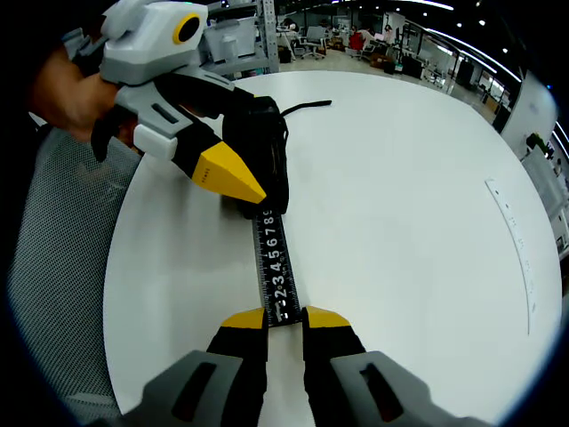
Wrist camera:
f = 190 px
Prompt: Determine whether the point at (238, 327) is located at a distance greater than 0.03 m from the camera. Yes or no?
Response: yes

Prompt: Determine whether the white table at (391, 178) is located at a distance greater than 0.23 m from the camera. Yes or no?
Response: no

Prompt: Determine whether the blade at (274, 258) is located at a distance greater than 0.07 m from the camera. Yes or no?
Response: yes

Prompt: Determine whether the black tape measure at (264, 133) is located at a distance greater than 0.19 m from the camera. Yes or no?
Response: no

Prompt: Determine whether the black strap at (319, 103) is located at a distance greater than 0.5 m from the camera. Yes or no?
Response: no

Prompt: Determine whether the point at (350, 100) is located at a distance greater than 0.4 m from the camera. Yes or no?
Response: no

